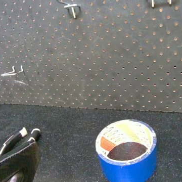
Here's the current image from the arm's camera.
Input: Is point x=124, y=87 further away from the camera than the tape roll @ x=126, y=148?
Output: yes
Input: In this picture, how far from the camera is point x=67, y=169? A rough figure will do.
Output: 27 cm
Input: Please report the distance between the lens and point x=119, y=88. A rough figure will do.
Output: 38 cm
Input: Which of point x=24, y=54 or point x=89, y=64 is the shorter distance from the camera?
Output: point x=89, y=64
